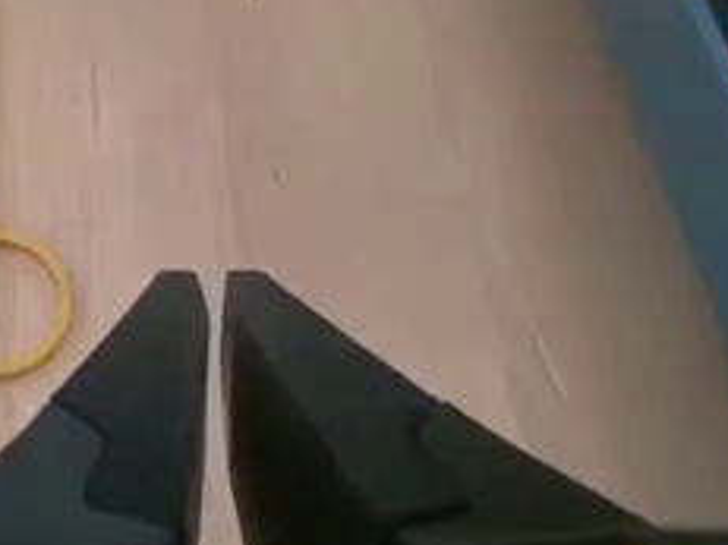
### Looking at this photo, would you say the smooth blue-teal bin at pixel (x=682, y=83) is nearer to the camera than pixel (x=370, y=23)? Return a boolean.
True

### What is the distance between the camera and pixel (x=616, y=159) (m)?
Around 0.230 m.

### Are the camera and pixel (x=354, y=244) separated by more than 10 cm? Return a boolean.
True

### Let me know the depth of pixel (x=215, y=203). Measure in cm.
Around 21.3 cm.

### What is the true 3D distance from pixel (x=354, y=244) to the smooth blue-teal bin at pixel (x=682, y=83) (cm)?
Around 6.6 cm.

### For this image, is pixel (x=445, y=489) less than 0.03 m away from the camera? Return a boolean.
False

